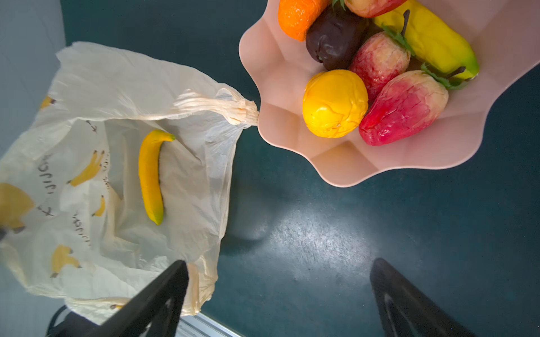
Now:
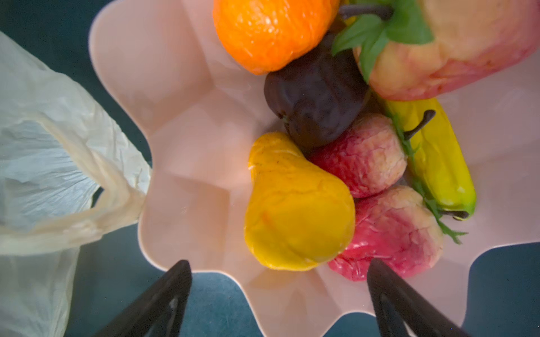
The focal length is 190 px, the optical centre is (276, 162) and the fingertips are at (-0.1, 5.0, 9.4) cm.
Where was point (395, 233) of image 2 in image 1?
[398, 94]
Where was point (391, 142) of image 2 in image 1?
[384, 41]
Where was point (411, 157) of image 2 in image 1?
[409, 48]
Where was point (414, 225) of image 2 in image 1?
[411, 84]
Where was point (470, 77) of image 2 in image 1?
out of view
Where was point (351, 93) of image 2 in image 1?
[348, 23]
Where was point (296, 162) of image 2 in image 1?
[326, 73]
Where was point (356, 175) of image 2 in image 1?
[368, 72]
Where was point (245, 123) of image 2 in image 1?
[302, 74]
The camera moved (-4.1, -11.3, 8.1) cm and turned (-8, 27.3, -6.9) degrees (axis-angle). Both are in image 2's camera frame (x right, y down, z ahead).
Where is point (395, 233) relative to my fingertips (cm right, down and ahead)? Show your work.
Match in image 1: (398, 94)
Lens distortion: small
Without the rotation = (398, 94) rotated by (8, -27.3, 6.9) degrees = (305, 85)
Shift in y = 85 - 233 = -148 px
Pixels from centre = 85 - 162 = -77 px
Depth = (focal length * move down - pixels from centre * move ahead) / shift = (190 * (-11.3) - (-77) * 8.1) / (-148) = (-2147 - (-623.7)) / (-148) = -1523.3 / (-148) = 10.3 cm
Right of the camera ~ 6.4 cm
Down from the camera ~ 3.7 cm
Offset = (right, down, depth) - fingertips = (6.4, 3.7, 10.3) - (-0.1, 5.0, 9.4) = (6.5, -1.3, 0.9) cm
Between the fingers? no
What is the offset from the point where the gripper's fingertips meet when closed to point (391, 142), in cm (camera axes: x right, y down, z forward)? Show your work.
Match in image 1: (384, 41)
Lens distortion: small, but non-square pixels can throw off triangulation
Estimated depth ~ 10.9 cm
Right of the camera = (x - centre x) * depth / focal length = (391 - 276) * 10.9 / 190 = 6.6 cm
Down from the camera = (y - centre y) * depth / focal length = (142 - 162) * 10.9 / 190 = -1.1 cm
Offset = (right, down, depth) - fingertips = (6.6, -1.1, 10.9) - (-0.1, 5.0, 9.4) = (6.7, -6.1, 1.5) cm
Between the fingers? no
